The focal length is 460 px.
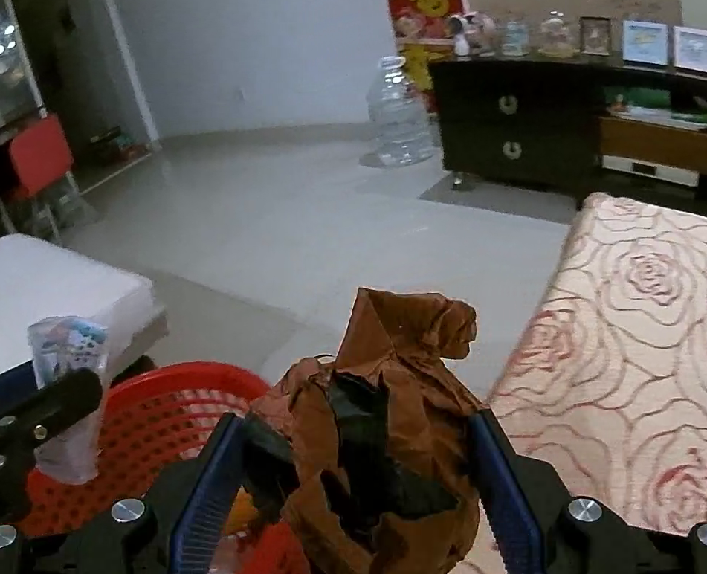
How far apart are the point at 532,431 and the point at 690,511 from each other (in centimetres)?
11.4

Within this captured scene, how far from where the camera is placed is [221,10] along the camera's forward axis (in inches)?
86.30

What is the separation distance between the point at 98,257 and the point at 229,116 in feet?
4.333

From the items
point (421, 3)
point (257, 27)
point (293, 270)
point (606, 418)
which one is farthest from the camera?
point (257, 27)

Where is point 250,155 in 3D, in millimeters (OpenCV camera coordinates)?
(-555, -715, 2383)

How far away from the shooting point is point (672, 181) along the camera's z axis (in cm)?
101.7

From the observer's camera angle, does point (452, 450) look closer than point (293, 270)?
Yes

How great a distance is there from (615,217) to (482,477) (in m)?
0.444

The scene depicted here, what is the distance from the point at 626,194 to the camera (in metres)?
1.110

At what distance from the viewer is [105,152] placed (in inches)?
140.17

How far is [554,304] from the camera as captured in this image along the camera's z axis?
13.66 inches

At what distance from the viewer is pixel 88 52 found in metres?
3.178

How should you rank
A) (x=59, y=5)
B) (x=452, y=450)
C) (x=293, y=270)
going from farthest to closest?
(x=59, y=5) → (x=293, y=270) → (x=452, y=450)

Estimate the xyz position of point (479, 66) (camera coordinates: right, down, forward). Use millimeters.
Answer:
(350, -623, 1152)

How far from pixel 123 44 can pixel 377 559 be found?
385.3 cm

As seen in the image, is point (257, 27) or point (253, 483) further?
point (257, 27)

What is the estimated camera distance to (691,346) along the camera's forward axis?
273 millimetres

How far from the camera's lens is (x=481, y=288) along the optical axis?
1.042 metres

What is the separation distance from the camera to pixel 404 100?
165.7 cm

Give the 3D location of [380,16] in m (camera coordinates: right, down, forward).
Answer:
(0.111, -1.153, 1.710)

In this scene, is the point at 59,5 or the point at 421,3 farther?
the point at 59,5

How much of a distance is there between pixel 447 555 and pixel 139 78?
3798 mm

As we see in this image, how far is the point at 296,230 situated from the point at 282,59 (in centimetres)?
122.1
